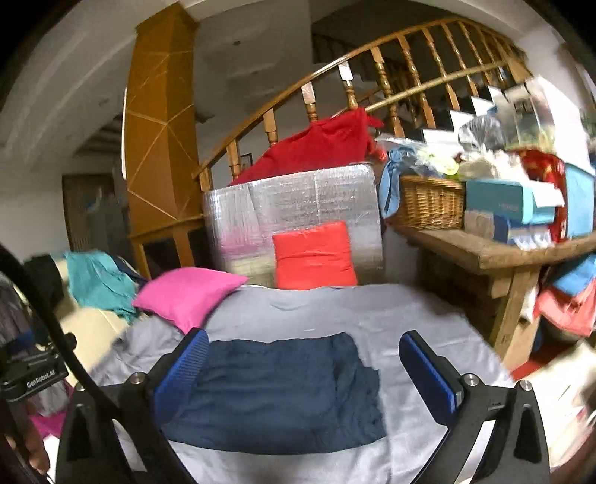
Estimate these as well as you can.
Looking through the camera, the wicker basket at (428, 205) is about twenty-eight inches away.
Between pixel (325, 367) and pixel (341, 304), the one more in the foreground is pixel (325, 367).
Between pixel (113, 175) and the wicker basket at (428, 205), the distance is two hundred two inches.
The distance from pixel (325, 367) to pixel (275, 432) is seven inches.
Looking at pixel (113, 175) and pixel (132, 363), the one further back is pixel (113, 175).
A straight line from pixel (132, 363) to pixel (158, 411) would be thirty-two inches long.
